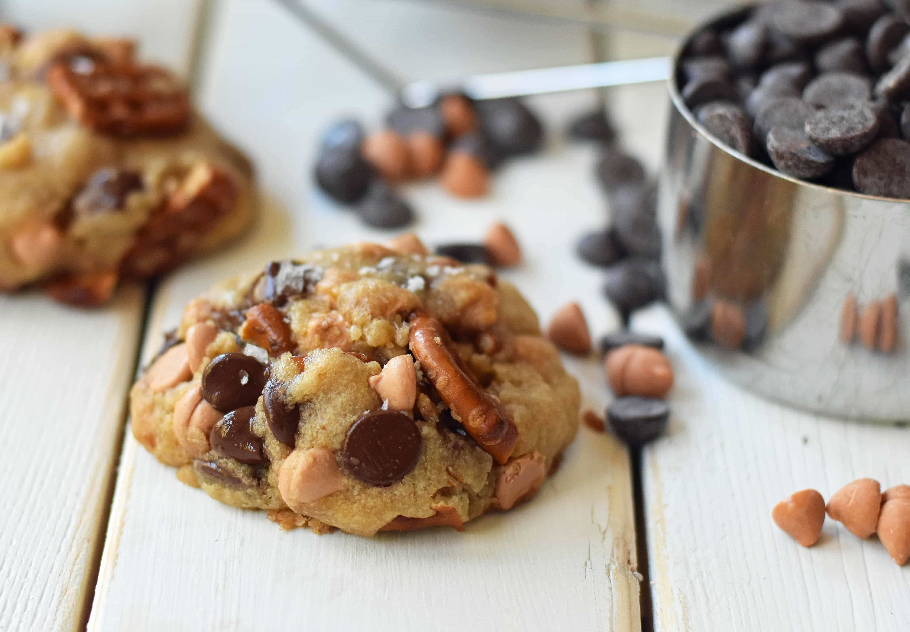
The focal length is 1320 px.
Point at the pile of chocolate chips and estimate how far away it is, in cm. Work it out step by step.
Pixel: (422, 152)
Opposite edges: (317, 183), (539, 121)
Size in the image = sqrt((539 - 317)^2 + (183 - 121)^2) = 230 px
Physical size ≈ 5.0 cm
Depth = focal length * physical size / size in the image = 1320 * 5.0 / 230 = 28.7 cm
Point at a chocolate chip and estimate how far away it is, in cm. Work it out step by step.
Pixel: (381, 447)
Opposite edges: (344, 467), (416, 428)
Size in the image = sqrt((416 - 344)^2 + (467 - 428)^2) = 82 px
Physical size ≈ 1.2 cm
Depth = focal length * physical size / size in the image = 1320 * 1.2 / 82 = 19.3 cm
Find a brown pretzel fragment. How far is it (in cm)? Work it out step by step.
Pixel: (461, 387)
Opposite edges: (410, 316), (507, 460)
Size in the image = sqrt((507 - 410)^2 + (460 - 316)^2) = 174 px
Physical size ≈ 2.6 cm
Depth = focal length * physical size / size in the image = 1320 * 2.6 / 174 = 19.7 cm
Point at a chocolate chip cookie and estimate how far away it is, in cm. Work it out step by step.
Pixel: (359, 392)
Opposite edges: (134, 389), (578, 396)
Size in the image = sqrt((578 - 134)^2 + (396 - 389)^2) = 444 px
Physical size ≈ 6.6 cm
Depth = focal length * physical size / size in the image = 1320 * 6.6 / 444 = 19.6 cm
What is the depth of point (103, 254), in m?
0.242
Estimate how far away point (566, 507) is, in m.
0.206
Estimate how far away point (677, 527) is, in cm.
20.4
